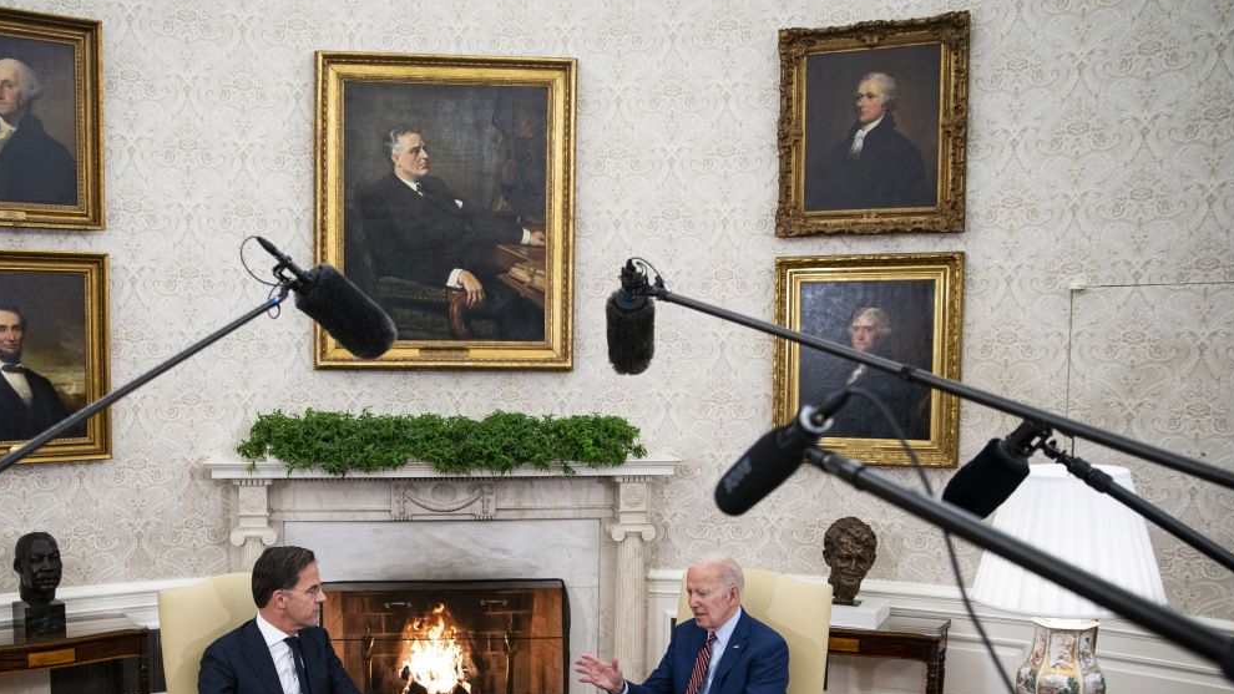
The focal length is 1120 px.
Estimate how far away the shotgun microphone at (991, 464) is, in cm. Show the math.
Edge pixels: (958, 508), (1042, 425)
Physical span parallel to the image plane ≈ 22.7 cm
Span in the image = √((1042 − 958)² + (508 − 425)²) = 118 px
Depth = focal length × physical span / span in the image = 1120 × 22.7 / 118 = 215.5 cm
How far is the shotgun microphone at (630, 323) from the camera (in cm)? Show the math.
Edge pixels: (631, 258), (631, 375)
Physical span parallel to the image plane ≈ 29.4 cm
Span in the image = 375 − 258 = 117 px
Depth = focal length × physical span / span in the image = 1120 × 29.4 / 117 = 281.4 cm
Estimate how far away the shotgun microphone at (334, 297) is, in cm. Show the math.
Edge pixels: (255, 235), (389, 350)
Physical span parallel to the image plane ≈ 41.2 cm
Span in the image = √((389 − 255)² + (350 − 235)²) = 177 px
Depth = focal length × physical span / span in the image = 1120 × 41.2 / 177 = 260.7 cm
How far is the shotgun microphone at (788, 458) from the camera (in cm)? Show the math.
Edge pixels: (718, 508), (849, 390)
Physical span parallel to the image plane ≈ 26.1 cm
Span in the image = √((849 − 718)² + (508 − 390)²) = 176 px
Depth = focal length × physical span / span in the image = 1120 × 26.1 / 176 = 166.1 cm
